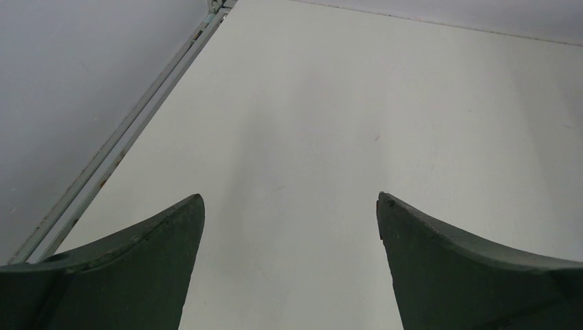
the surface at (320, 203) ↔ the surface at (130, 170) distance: 7.3 inches
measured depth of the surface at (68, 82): 11.2 inches
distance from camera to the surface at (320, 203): 10.6 inches
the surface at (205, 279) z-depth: 9.0 inches
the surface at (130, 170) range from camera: 11.2 inches
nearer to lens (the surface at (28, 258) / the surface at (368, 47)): the surface at (28, 258)
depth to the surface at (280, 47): 15.8 inches
